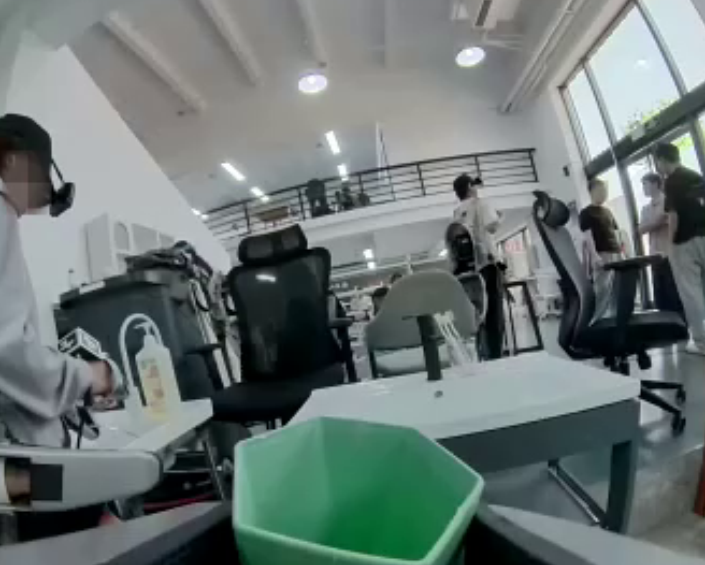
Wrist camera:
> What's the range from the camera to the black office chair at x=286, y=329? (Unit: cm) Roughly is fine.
146 cm.
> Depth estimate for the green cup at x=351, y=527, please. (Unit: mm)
104 mm.
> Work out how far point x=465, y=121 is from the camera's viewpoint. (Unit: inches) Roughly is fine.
241 in.
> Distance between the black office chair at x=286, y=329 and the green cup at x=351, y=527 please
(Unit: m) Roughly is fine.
1.39 m.
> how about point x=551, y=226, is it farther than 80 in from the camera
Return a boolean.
False
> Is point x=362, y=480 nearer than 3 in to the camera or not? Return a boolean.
False
